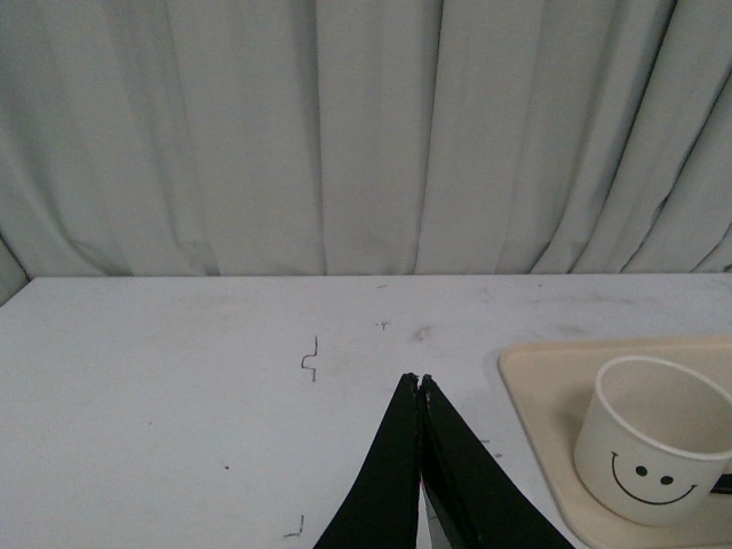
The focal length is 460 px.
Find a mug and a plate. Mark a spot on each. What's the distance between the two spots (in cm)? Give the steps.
Mug: pixel (650, 452), depth ≈ 28.3 cm
Plate: pixel (543, 395), depth ≈ 43.3 cm
Offset in the image plane ≈ 0.8 cm
Depth offset = 43.3 - 28.3 = 15.0 cm
Straight-line distance = √(offset in the image plane² + depth offset²) = √(0.8² + 15.0²) = 15.0 cm
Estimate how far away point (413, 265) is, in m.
0.609
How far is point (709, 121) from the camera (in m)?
0.490
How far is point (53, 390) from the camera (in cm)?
44.1
